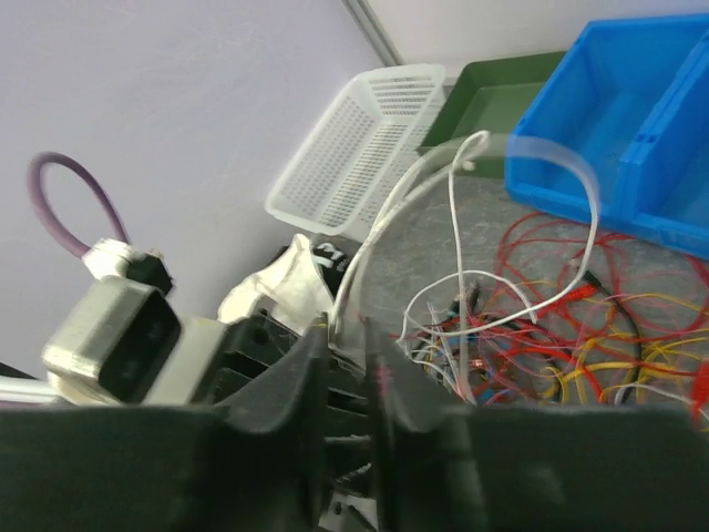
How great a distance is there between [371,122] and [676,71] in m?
0.532

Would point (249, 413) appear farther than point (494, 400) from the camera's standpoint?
No

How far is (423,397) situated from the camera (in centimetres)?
8.1

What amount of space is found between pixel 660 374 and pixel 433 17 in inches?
26.26

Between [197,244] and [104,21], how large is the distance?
36.5 cm

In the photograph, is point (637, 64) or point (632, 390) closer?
point (632, 390)

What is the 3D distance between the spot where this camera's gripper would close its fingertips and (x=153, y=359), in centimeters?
9.0

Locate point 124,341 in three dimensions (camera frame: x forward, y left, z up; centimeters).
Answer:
(16.4, 8.7, -2.9)

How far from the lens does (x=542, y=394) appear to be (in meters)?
0.477

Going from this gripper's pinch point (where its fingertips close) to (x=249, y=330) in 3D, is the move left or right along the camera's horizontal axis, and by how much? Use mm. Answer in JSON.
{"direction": "left", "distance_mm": 45}

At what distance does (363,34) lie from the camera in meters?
0.880

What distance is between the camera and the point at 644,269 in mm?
487

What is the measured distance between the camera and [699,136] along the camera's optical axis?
0.500m

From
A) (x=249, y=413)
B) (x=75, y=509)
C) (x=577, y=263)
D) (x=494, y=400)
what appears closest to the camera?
(x=75, y=509)

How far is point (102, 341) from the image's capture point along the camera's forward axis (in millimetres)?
159

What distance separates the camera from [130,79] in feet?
2.125

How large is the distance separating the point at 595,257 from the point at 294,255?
0.475 meters

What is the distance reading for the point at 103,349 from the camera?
15.8cm

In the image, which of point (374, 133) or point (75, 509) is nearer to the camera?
point (75, 509)

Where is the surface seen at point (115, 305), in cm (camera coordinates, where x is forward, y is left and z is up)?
(16.7, 9.2, -1.5)

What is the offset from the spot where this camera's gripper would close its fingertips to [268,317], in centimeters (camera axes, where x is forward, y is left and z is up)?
(5.5, 3.7, -0.3)

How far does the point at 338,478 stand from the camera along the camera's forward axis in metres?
0.195

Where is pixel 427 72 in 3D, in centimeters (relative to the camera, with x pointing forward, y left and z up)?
(74.7, -12.9, 33.7)

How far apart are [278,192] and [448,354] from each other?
46.8 cm

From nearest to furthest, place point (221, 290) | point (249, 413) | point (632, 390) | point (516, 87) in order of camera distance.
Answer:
1. point (249, 413)
2. point (632, 390)
3. point (516, 87)
4. point (221, 290)

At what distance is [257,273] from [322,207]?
0.193m

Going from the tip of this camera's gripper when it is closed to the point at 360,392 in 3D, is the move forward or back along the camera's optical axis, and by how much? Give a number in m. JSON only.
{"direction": "forward", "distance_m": 0.042}
